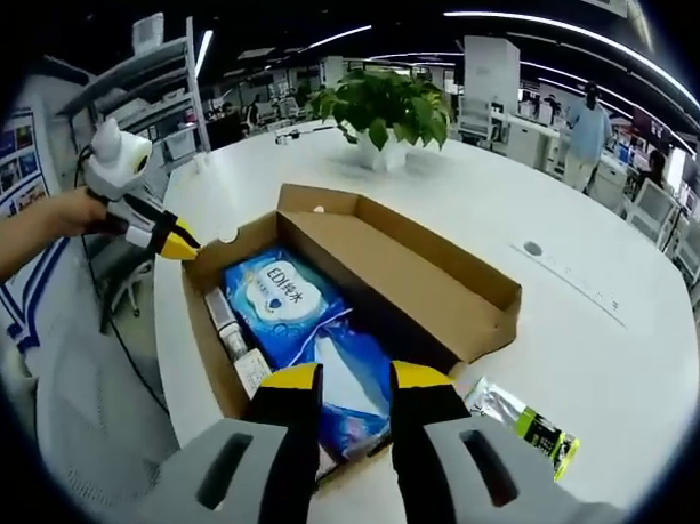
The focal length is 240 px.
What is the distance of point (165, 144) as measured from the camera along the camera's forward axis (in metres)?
1.519

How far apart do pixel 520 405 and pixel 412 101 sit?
1.914ft

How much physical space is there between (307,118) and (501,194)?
523.7 centimetres

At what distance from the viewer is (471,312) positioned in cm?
21.8

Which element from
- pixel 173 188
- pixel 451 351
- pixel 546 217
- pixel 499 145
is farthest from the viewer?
pixel 499 145

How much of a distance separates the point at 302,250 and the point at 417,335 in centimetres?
17.9

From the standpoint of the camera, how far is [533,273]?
305mm

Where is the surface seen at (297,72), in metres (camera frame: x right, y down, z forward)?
(-1.454, -5.133, 4.919)

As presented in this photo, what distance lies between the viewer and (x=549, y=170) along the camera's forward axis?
2062 millimetres

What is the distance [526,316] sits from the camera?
0.828ft

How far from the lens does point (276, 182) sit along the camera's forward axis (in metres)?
0.645

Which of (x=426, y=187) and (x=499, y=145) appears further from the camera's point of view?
(x=499, y=145)

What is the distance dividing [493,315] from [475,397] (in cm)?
9.2

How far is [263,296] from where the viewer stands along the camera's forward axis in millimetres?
268

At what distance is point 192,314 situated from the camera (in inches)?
7.78

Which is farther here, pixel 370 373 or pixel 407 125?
pixel 407 125

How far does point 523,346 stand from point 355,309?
212 millimetres

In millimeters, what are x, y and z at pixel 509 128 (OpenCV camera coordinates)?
(1925, -1611, 2095)

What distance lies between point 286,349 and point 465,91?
601.6 cm

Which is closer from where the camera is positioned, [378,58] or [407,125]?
[407,125]

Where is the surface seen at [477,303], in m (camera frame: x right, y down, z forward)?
(0.147, 0.048, 0.247)

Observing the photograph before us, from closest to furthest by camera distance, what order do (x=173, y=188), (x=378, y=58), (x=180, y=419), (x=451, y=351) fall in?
(x=451, y=351), (x=180, y=419), (x=173, y=188), (x=378, y=58)

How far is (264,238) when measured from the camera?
322 mm
